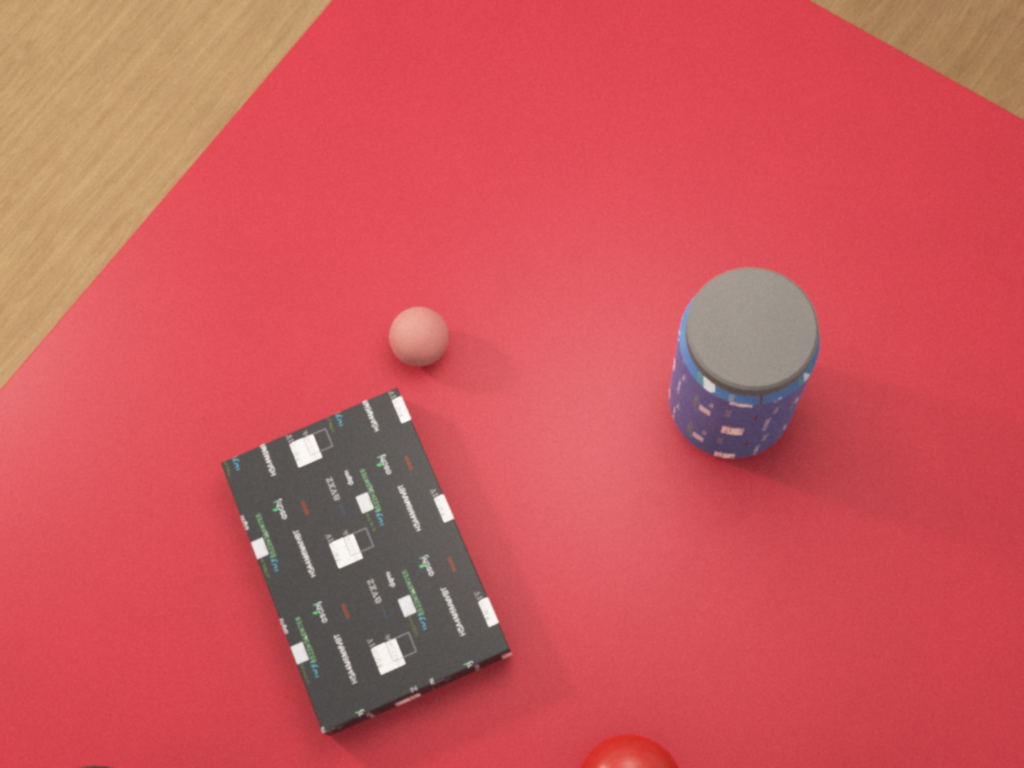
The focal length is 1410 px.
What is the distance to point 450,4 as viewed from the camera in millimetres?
1128

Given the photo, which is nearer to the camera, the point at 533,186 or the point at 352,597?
the point at 352,597

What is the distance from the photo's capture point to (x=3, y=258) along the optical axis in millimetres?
2125

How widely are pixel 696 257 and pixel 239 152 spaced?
363 mm

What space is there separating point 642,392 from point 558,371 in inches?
2.47

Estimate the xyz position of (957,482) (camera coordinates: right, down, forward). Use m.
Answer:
(0.311, 0.069, 0.984)

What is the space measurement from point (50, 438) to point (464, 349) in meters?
0.31

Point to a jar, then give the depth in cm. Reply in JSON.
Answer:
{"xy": [742, 361], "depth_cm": 86.1}

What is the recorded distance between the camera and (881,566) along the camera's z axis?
3.177 ft

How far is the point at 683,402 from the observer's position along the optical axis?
0.94 meters

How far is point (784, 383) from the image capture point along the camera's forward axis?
85.7cm

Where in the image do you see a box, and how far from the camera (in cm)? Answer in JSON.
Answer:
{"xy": [364, 562], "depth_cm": 96.0}

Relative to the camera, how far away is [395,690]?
3.057ft

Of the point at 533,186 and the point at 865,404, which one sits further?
the point at 533,186

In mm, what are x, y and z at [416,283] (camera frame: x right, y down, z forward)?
(-71, -75, 1054)

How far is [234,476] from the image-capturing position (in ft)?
3.23

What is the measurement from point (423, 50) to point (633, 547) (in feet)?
1.41

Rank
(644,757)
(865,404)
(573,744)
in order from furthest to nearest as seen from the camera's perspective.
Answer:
1. (865,404)
2. (573,744)
3. (644,757)

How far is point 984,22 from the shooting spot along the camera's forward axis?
2.16 m
